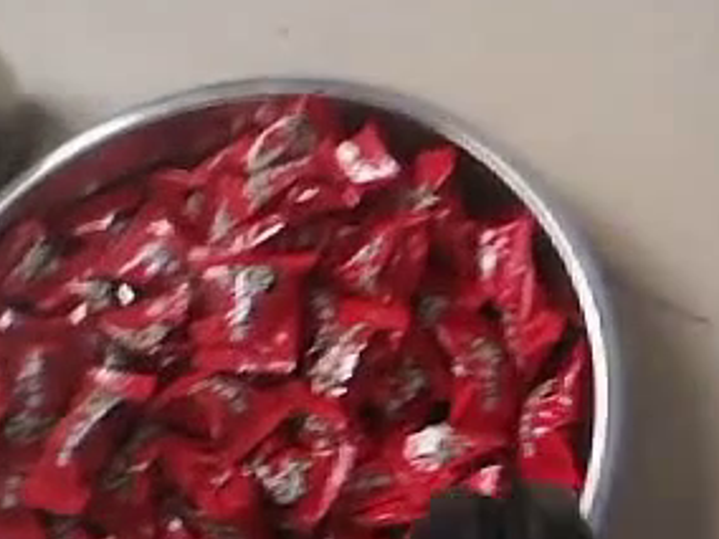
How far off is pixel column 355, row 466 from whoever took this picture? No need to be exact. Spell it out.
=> Thirty-eight centimetres.
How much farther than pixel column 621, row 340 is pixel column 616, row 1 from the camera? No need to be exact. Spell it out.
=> Ten centimetres.
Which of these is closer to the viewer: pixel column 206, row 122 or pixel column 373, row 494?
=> Pixel column 373, row 494.
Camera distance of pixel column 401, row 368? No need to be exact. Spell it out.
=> Thirty-eight centimetres.
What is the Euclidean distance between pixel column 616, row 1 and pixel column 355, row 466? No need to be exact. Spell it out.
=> Twenty centimetres.
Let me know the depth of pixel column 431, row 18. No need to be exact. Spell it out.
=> Forty-seven centimetres.
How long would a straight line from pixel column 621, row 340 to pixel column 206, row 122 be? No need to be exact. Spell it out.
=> Seventeen centimetres.
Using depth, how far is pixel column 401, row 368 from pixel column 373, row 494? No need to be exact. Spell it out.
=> Four centimetres.
